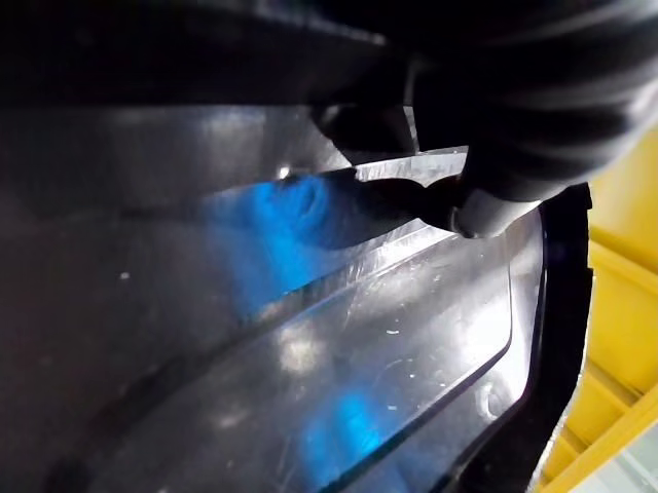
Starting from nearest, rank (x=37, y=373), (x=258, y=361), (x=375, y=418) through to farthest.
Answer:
(x=37, y=373) < (x=258, y=361) < (x=375, y=418)

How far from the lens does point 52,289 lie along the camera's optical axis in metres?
0.061

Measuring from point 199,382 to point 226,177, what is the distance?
0.049 metres

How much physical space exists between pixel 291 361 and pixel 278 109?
0.065 m

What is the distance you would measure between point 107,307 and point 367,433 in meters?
0.094

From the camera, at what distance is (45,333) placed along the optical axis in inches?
2.43

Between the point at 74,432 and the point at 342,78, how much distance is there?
95 millimetres

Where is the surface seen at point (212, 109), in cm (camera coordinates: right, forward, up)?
(-2.7, 7.0, 3.4)

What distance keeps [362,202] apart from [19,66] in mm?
75

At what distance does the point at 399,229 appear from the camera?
0.352 feet

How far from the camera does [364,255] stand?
0.099 meters

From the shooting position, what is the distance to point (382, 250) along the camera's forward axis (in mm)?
103

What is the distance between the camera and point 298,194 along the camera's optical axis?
84 millimetres

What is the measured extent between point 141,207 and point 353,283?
58mm

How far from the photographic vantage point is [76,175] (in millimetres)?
60

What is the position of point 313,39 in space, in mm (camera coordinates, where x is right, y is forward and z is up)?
(-4, 60, 42)

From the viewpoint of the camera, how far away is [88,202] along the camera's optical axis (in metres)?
0.062

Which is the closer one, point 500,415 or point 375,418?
point 375,418

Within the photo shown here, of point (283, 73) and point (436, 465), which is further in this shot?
point (436, 465)

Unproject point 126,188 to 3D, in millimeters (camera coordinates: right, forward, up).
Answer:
(-42, 65, 15)

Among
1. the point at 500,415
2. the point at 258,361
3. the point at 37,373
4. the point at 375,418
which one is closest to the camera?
the point at 37,373

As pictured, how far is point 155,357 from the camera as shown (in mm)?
73

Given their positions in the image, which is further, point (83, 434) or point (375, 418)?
point (375, 418)
